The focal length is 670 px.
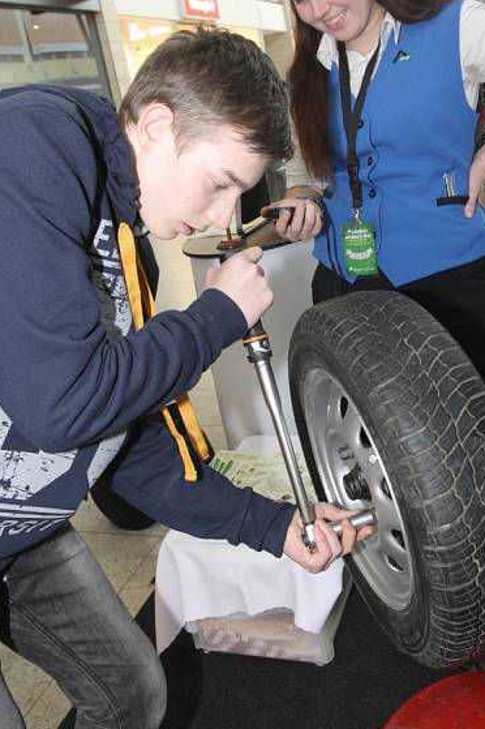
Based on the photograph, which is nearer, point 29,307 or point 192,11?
point 29,307

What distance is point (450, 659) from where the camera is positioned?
3.30ft

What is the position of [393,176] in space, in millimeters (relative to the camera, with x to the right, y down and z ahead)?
(357, -445, 1534)

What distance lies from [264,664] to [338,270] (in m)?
1.22

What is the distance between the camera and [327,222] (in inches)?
68.9

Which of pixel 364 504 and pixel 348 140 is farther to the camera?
pixel 348 140

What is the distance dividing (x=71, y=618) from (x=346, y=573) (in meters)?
0.99

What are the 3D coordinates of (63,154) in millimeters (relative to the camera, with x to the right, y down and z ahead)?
(-209, -246, 773)

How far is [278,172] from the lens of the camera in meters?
2.12

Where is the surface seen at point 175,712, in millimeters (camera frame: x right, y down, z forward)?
(-187, 980, 1982)

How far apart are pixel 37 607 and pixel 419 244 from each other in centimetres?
109

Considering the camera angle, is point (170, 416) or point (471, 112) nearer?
point (170, 416)

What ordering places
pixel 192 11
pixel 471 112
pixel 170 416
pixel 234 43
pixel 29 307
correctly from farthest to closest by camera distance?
pixel 192 11 > pixel 471 112 > pixel 170 416 > pixel 234 43 > pixel 29 307

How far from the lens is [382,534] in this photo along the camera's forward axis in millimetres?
1211

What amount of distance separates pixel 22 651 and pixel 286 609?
0.97 meters

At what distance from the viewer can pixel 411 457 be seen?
88cm

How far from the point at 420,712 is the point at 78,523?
1.72 metres

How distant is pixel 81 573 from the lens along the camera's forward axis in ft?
4.06

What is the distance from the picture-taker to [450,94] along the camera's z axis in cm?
142

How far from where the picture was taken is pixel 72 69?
270 inches

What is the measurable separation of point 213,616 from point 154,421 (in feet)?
3.26

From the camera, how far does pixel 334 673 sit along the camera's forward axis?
199 centimetres

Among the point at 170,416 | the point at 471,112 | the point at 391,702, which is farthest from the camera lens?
the point at 391,702
